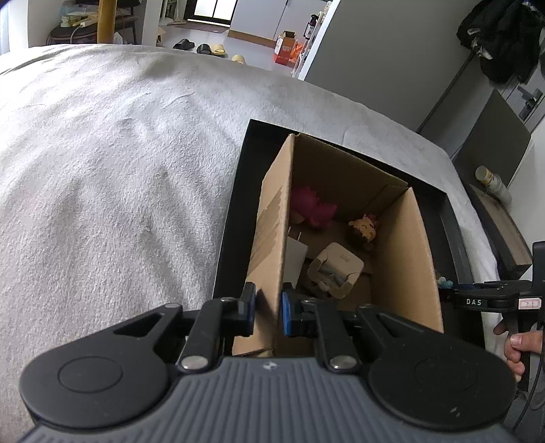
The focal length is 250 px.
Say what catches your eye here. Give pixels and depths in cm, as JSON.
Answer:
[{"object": "grey-white blanket", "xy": [119, 177], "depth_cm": 27.7}, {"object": "pink plush toy", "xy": [313, 210], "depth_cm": 27.6}, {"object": "yellow-faced doll", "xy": [363, 230], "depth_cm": 28.4}, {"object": "cardboard box", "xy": [273, 245], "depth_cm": 16.8}, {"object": "beige blocky toy", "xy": [336, 269], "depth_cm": 21.8}]

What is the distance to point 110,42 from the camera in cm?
67.4

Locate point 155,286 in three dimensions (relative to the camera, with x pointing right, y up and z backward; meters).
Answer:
(-0.108, -0.056, -0.221)

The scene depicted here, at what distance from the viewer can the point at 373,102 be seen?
1510mm

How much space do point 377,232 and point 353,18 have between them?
1501 mm

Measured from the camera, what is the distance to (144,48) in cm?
53.9

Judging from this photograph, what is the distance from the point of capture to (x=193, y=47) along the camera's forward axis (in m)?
1.734

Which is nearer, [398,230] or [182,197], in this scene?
[398,230]

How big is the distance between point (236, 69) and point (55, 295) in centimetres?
63.2

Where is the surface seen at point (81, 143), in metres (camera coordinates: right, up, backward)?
(-0.282, 0.126, -0.291)

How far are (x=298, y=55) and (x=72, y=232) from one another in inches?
89.21

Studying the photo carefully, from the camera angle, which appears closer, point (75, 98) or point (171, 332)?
point (171, 332)

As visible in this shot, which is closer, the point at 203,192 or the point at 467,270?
the point at 203,192

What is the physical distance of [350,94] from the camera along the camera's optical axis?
149.3cm

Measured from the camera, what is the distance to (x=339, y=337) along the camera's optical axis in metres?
0.071

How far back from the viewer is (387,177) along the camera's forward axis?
254 mm

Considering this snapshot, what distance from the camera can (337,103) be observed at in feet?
2.006

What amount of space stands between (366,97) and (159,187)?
5.498ft
